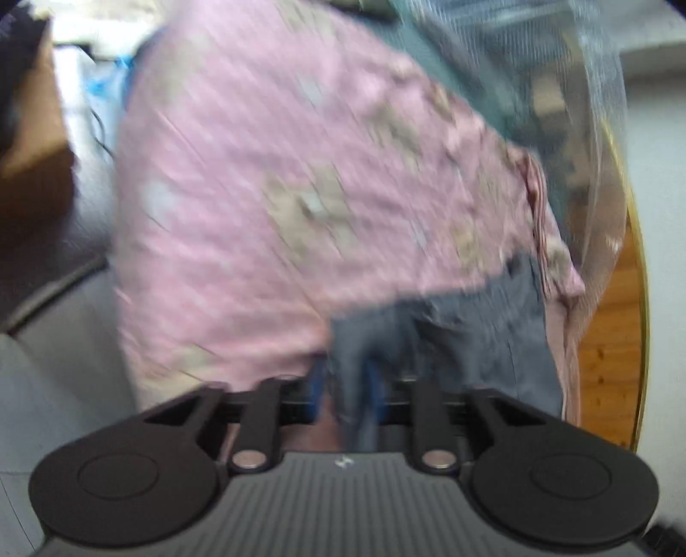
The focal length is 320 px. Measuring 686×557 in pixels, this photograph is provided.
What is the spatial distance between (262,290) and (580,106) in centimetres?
72.2

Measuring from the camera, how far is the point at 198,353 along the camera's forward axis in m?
0.124

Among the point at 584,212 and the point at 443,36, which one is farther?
the point at 584,212

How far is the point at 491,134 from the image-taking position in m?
0.384

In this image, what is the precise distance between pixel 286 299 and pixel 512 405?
0.111 metres

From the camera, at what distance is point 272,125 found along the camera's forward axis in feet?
0.518

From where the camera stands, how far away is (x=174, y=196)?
123 mm

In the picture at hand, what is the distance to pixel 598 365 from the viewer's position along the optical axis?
55.1cm

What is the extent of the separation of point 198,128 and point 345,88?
0.122m

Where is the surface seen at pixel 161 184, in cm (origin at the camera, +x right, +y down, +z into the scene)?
(-8.3, -4.9, 12.2)

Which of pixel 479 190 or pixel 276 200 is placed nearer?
pixel 276 200

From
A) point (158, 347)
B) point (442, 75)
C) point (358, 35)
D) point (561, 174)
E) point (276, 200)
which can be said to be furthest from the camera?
point (561, 174)

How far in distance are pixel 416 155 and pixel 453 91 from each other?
18.6 cm

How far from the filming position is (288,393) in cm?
9.6

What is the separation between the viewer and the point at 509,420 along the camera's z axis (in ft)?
0.251

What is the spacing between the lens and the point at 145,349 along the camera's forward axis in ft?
0.392

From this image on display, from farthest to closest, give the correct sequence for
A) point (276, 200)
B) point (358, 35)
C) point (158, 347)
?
point (358, 35)
point (276, 200)
point (158, 347)

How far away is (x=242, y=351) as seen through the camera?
0.443 feet

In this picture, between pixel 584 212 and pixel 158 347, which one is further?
pixel 584 212

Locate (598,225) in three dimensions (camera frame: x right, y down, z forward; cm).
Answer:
(59.1, -15.2, 54.4)

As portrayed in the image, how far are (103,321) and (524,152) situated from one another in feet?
3.129

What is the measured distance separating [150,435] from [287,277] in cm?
10.6

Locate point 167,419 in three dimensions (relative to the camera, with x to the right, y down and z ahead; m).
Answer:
(-0.049, 0.036, 0.072)
